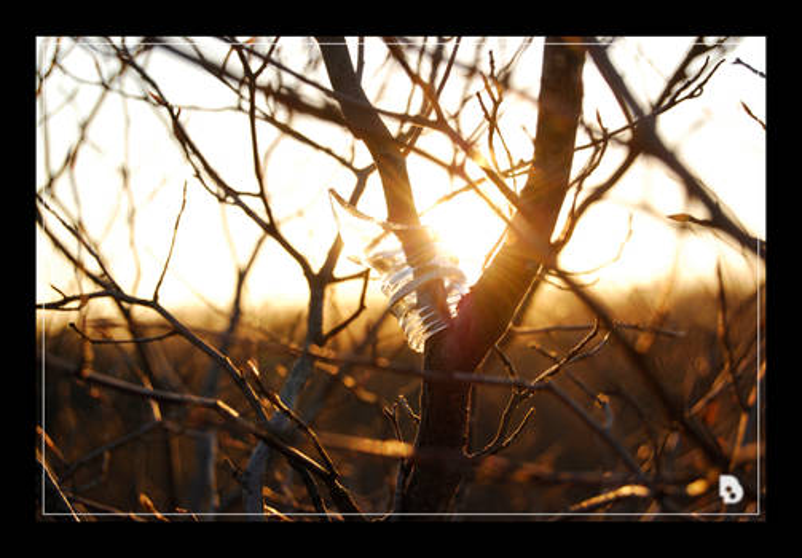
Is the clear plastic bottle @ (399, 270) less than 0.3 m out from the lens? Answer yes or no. no
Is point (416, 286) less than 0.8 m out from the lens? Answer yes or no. yes
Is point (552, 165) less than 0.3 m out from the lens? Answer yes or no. no
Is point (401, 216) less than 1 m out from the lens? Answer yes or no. yes
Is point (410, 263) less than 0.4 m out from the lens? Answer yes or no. no
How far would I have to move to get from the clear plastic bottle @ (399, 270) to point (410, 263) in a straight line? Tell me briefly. The segment joining the clear plastic bottle @ (399, 270) and point (410, 263) has a length of 1.2 cm.
